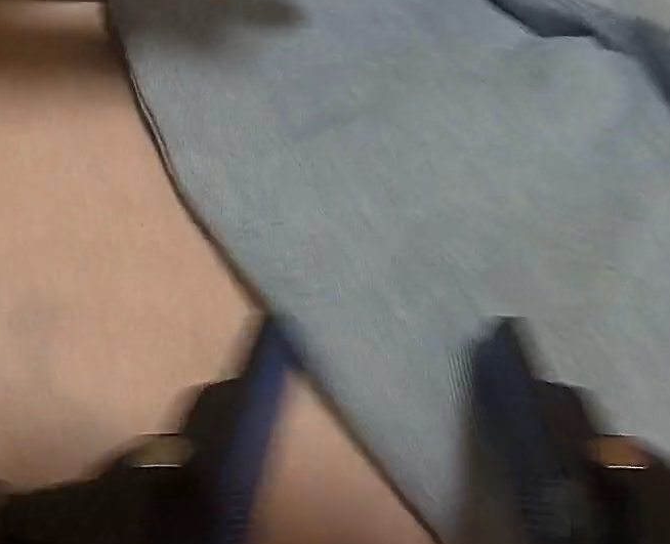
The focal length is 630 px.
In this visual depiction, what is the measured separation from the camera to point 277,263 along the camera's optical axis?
144 mm

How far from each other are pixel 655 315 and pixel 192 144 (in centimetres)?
13.0

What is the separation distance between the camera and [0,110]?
14.8 centimetres

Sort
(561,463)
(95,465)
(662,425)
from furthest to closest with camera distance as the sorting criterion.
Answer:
1. (662,425)
2. (95,465)
3. (561,463)

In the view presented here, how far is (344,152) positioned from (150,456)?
3.95 inches

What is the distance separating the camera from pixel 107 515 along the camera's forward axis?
78 millimetres

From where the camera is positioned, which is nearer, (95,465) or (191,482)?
(191,482)

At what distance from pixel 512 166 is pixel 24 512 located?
150mm

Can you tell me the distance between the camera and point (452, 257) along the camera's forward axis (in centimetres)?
15.4

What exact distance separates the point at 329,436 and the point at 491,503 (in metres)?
0.036

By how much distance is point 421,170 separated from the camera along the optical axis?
0.551 feet

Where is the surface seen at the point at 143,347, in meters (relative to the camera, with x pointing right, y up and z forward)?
(-0.039, -0.016, 0.129)

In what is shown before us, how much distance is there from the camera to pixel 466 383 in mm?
137

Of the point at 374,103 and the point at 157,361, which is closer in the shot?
the point at 157,361

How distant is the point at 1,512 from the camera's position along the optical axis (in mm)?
78

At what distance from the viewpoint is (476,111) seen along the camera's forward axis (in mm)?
185

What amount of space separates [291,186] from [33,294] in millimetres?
67

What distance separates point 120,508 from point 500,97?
16.1cm

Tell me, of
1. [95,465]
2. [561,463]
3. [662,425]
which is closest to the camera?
[561,463]

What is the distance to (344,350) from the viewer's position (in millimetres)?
136

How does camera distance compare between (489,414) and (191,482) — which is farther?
(489,414)

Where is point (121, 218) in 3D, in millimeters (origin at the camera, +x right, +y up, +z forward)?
(-49, 11, 143)

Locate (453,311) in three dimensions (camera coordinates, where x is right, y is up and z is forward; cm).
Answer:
(2.7, -0.9, 14.6)
